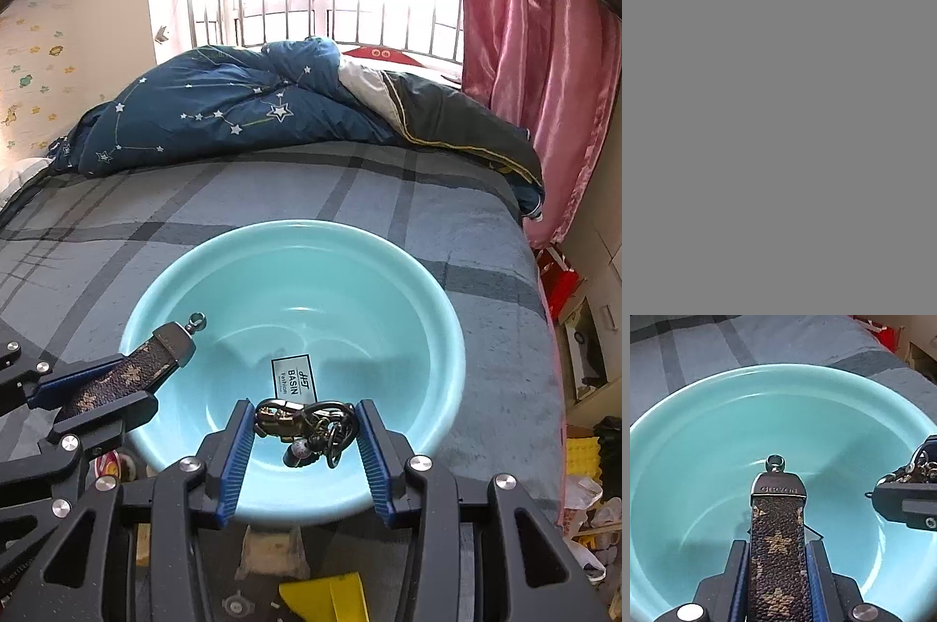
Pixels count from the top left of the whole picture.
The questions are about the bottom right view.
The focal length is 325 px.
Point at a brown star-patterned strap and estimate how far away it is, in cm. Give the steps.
Position in the image: (778, 577)
Endpoints: (748, 574), (808, 576)
Span in the image = sqrt((808 - 748)**2 + (576 - 574)**2) = 60 px
Physical span ~ 1.9 cm
Depth = focal length * physical span / span in the image = 325 * 1.9 / 60 = 10.3 cm
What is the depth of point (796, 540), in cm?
11.1
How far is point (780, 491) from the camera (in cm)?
12.8
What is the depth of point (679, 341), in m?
0.523
